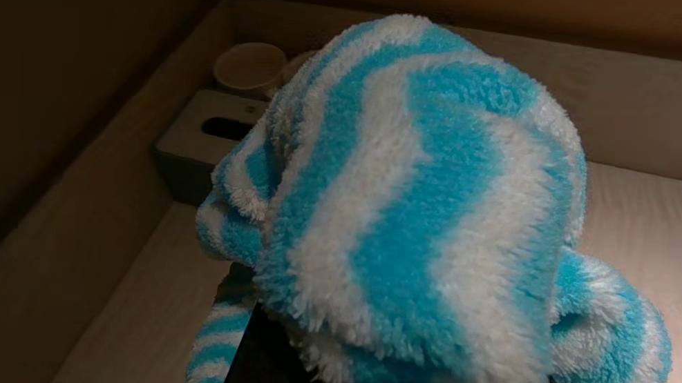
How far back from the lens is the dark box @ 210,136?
0.480 m
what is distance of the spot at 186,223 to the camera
0.515 m
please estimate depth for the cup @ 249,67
0.551 m
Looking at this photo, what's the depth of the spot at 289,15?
0.531 m
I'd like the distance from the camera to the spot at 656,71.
0.451 m
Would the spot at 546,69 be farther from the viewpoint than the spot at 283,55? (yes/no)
no
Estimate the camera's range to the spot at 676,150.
0.507 m
